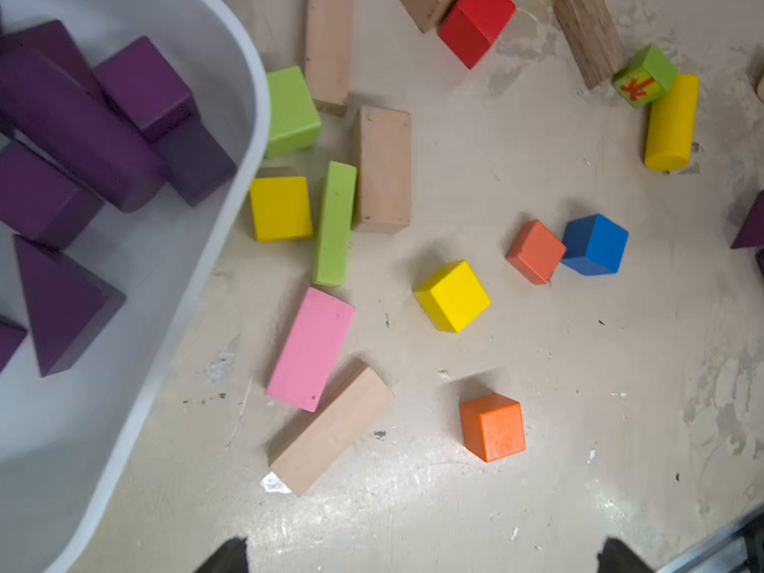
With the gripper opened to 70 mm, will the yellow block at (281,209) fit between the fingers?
Yep.
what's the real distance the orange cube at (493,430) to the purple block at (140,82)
241 mm.
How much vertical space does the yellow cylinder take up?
26 mm.
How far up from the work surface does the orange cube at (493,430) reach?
29 mm.
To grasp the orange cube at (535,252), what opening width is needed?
33 mm.
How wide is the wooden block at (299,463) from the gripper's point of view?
25 mm.
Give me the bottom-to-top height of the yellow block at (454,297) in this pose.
29 mm.
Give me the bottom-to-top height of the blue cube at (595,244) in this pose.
29 mm.
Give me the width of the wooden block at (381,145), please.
28 mm.
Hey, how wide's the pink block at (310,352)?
28 mm.
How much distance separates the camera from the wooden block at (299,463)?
229 mm.
